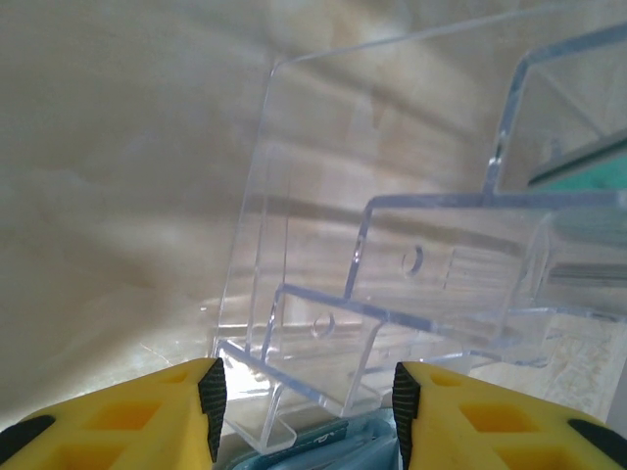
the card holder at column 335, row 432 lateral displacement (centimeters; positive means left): -1.0
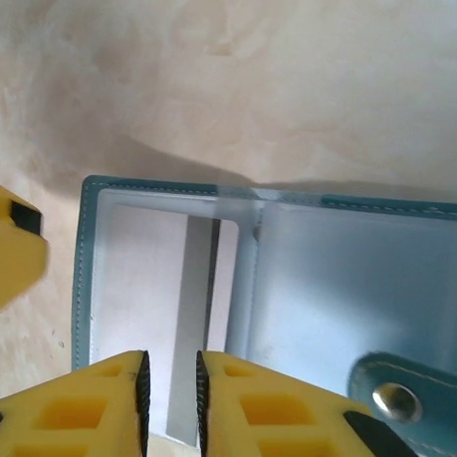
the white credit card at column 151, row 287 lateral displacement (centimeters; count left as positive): 0.8
